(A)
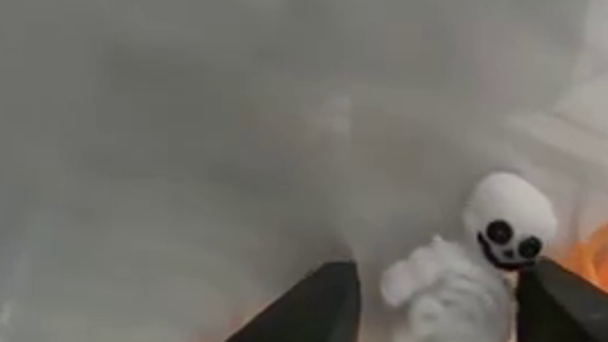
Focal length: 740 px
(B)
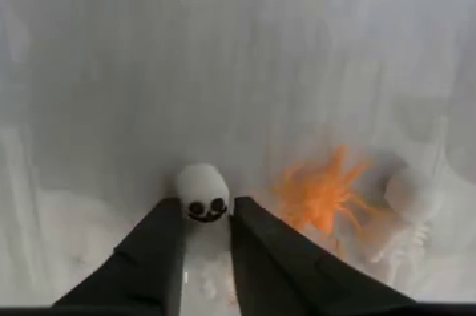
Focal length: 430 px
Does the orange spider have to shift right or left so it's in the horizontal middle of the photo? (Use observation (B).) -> Left
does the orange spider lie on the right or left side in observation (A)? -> Right
